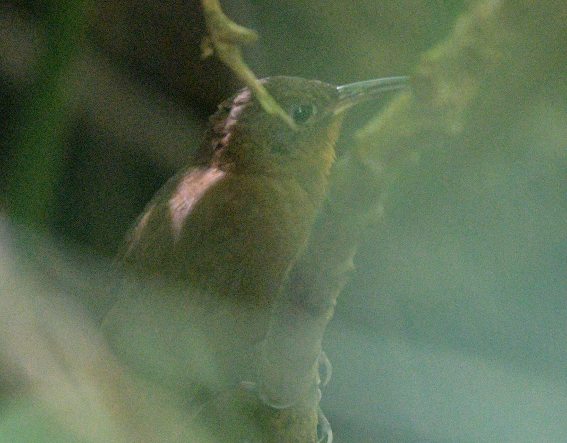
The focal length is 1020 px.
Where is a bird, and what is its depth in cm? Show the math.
Location: (231, 230)
Opposite edges: (147, 371), (317, 80)
Apparent span = sqrt((317 - 147)^2 + (371 - 80)^2) = 337 px
True span: about 8.0 cm
Distance from the camera = focal length * true span / apparent span = 1020 * 8.0 / 337 = 24.2 cm
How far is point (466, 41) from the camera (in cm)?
14.2
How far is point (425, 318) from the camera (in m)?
0.180
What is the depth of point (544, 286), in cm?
15.9
